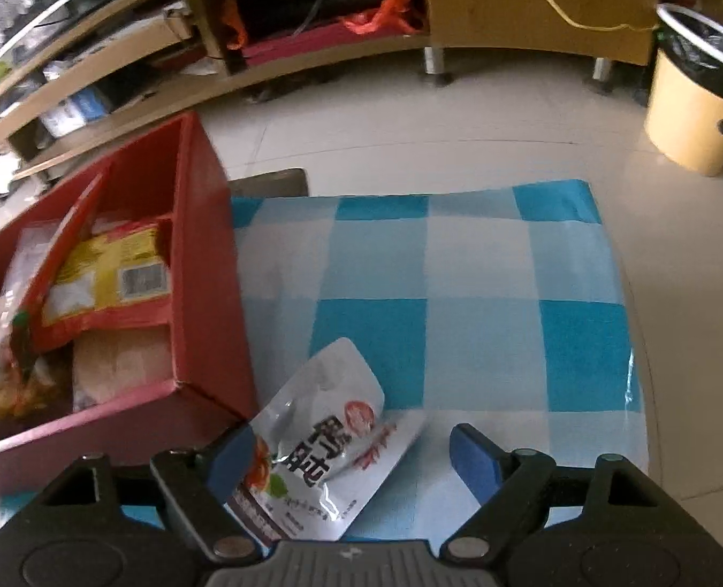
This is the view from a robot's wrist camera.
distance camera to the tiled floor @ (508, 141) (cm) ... 62.9
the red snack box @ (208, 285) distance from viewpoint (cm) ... 16.3
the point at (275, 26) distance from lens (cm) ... 62.0
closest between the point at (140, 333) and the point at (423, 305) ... point at (140, 333)
